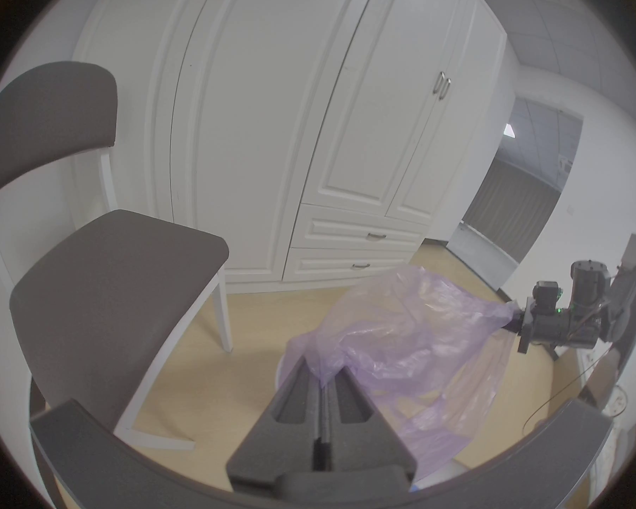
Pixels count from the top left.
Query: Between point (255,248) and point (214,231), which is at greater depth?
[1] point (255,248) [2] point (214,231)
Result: 1
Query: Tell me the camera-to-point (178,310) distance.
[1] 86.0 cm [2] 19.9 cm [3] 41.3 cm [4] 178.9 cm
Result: 2
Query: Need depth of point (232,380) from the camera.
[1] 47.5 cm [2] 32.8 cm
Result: 1
